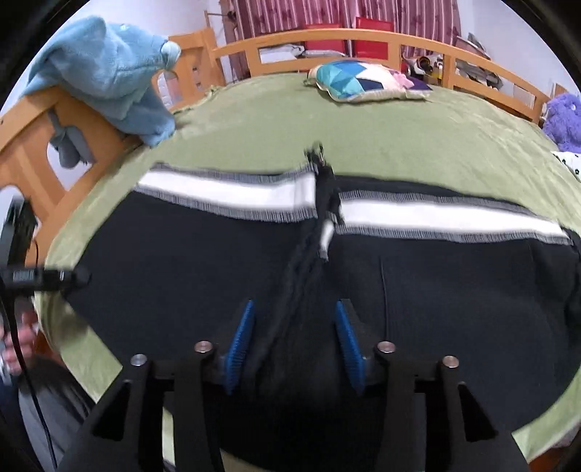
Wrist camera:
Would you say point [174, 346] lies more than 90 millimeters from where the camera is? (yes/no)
Yes
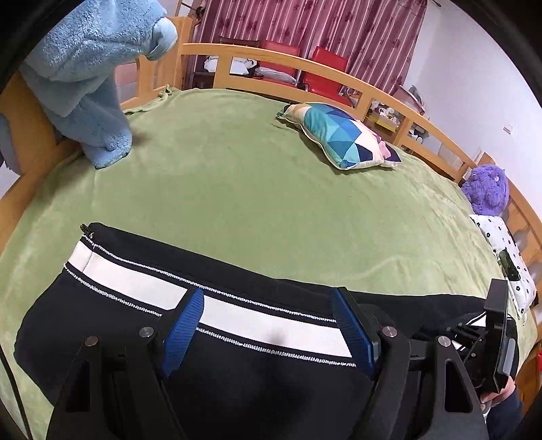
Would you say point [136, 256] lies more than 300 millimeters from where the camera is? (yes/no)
No
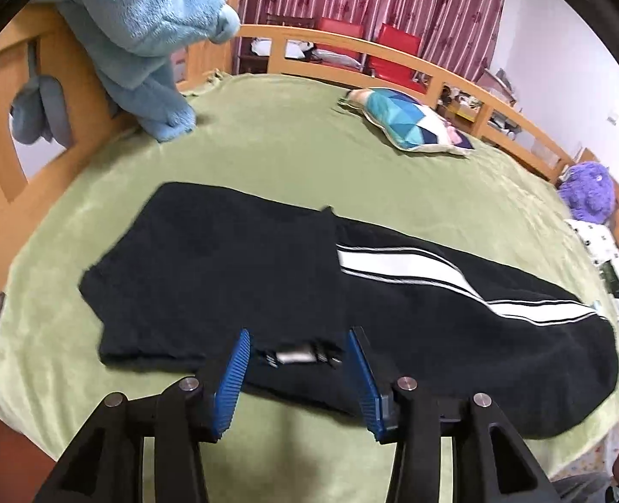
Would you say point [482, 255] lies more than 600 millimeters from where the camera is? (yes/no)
No
